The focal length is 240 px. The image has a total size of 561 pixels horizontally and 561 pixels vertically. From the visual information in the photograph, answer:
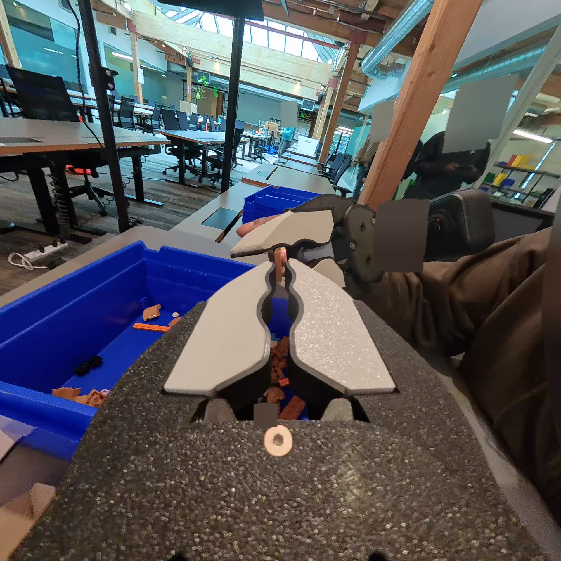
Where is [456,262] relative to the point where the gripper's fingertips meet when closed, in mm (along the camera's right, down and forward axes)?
(287, -20, 239)

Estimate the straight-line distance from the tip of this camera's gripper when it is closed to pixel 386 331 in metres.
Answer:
0.078

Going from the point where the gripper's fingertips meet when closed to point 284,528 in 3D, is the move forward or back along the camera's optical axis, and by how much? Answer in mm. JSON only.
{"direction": "back", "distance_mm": 105}

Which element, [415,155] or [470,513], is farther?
[415,155]

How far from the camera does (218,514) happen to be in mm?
40

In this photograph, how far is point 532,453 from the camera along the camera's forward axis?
292 millimetres

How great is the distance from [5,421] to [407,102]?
1861mm

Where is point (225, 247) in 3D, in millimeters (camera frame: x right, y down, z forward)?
(-150, -90, 643)

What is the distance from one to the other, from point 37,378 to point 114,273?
12.4 centimetres

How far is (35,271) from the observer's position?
1597 millimetres

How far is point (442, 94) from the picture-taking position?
159.56 inches

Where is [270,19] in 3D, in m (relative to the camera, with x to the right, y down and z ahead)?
(-0.191, -5.096, 4.599)

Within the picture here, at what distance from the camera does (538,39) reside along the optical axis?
2753mm

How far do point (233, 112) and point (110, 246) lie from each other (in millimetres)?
1121

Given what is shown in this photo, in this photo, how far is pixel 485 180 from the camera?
3.870 metres

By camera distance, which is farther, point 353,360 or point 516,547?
point 353,360

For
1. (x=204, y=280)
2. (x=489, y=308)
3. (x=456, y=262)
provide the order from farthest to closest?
(x=456, y=262)
(x=489, y=308)
(x=204, y=280)

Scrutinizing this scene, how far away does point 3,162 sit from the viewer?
49.26 inches

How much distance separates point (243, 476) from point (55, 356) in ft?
0.932

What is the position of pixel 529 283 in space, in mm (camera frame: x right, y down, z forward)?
(325, 4, 307)

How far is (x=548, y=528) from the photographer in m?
0.255

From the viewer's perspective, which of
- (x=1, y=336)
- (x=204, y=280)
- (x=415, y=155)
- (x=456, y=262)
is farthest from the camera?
(x=415, y=155)

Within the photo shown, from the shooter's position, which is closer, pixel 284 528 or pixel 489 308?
pixel 284 528

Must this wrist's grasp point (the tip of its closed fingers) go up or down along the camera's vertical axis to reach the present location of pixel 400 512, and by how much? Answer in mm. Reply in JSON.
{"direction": "down", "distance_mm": 49}

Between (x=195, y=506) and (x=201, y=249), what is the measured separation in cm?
60.9

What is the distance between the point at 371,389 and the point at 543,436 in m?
0.398

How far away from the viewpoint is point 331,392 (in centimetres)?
6.5
